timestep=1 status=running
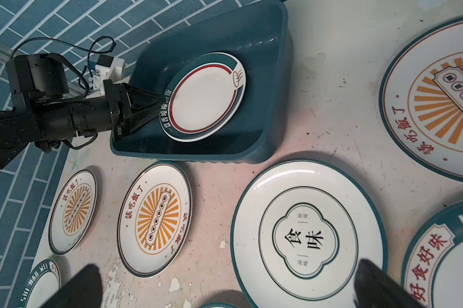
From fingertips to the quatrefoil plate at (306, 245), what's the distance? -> 25.2 cm
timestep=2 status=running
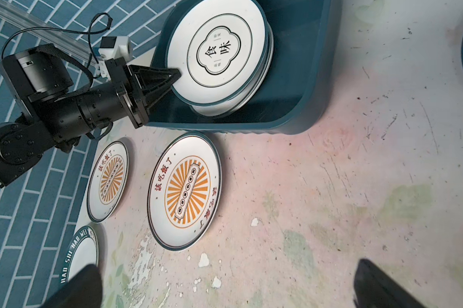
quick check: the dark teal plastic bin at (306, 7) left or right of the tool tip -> right
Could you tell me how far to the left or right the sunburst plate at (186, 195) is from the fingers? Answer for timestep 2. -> left by 5.8 cm
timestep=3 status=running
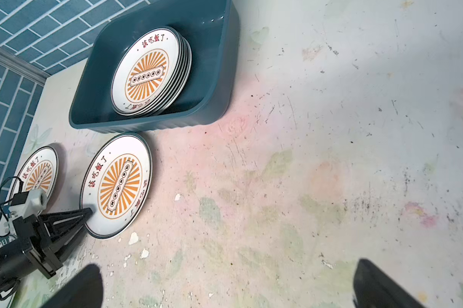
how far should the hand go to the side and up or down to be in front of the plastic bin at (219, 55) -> left by 0.0 cm, then up by 0.8 cm
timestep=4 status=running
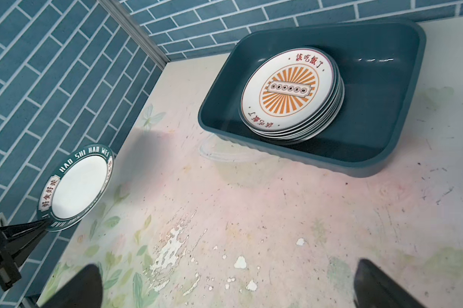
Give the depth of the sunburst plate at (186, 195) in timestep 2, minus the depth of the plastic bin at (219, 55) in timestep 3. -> 6.1 cm
